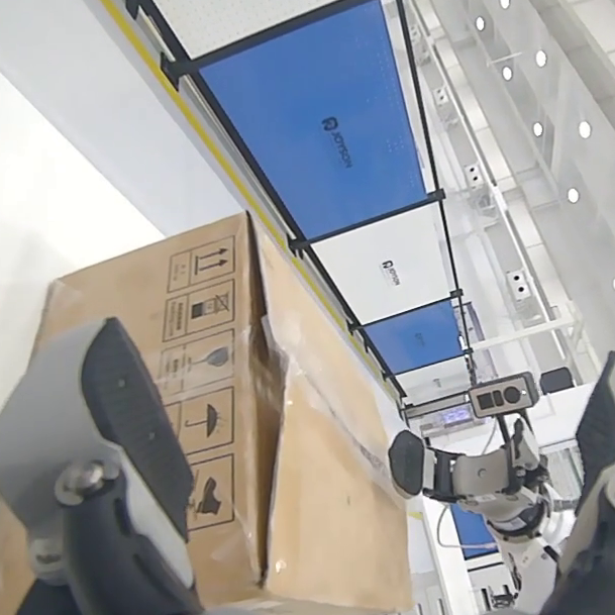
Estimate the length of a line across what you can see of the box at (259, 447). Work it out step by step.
Actual size: about 30.2 cm
Edge pixels: (129, 253), (371, 614)
Size in the image = sqrt((371 - 129)^2 + (614 - 253)^2) = 435 px
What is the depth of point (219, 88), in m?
2.382
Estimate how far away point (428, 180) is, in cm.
328.0
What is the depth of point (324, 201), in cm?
323.4
